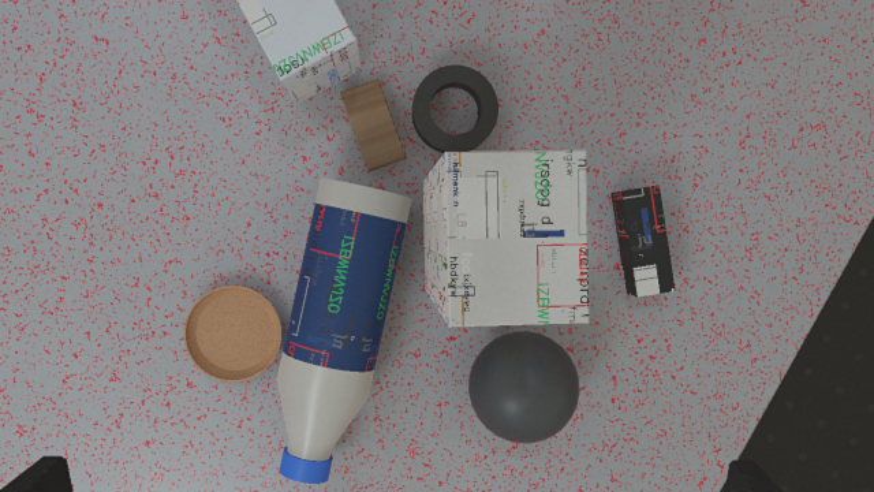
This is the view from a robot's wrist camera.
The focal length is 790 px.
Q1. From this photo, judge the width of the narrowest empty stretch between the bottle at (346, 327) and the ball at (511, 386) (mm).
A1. 57 millimetres

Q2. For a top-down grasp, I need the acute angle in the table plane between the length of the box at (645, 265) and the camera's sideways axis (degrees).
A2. 81°

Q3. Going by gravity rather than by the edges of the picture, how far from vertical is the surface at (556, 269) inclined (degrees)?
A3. 90°

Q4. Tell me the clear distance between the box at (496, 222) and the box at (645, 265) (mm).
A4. 65 millimetres

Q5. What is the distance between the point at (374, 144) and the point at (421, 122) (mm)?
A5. 33 millimetres

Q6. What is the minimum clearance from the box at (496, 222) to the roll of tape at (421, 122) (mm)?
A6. 17 millimetres

